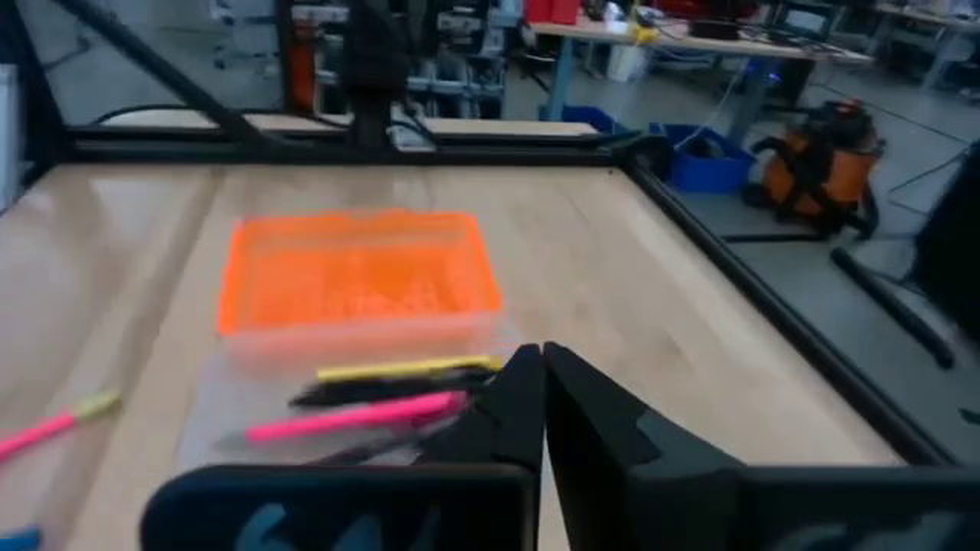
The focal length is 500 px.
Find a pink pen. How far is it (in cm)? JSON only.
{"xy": [386, 412], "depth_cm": 32.0}
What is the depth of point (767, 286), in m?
0.505
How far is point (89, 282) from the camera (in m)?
0.416
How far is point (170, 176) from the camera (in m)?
0.575
